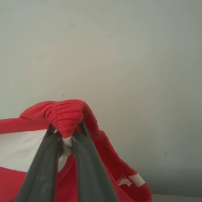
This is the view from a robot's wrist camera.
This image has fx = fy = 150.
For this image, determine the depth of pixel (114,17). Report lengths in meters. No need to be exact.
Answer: 0.22 m
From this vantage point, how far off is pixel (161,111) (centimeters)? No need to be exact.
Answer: 31 cm
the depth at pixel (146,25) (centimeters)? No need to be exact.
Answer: 23 cm
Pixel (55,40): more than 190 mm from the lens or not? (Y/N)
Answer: Y
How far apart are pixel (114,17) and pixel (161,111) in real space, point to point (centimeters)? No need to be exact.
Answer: 19 cm
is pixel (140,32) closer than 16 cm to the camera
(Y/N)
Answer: N
